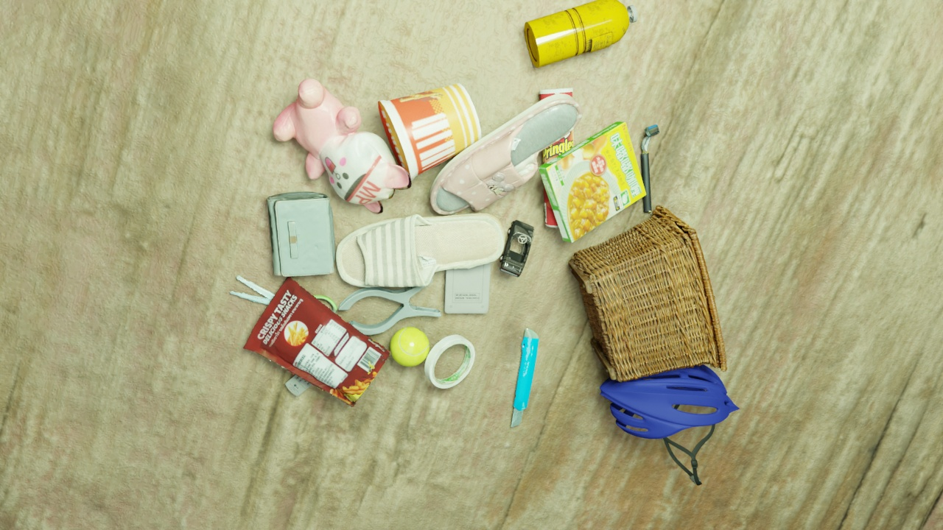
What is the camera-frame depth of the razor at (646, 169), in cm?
111.5
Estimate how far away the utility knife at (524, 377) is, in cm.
118.3
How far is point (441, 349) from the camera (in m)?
1.12
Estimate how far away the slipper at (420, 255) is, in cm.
107.2
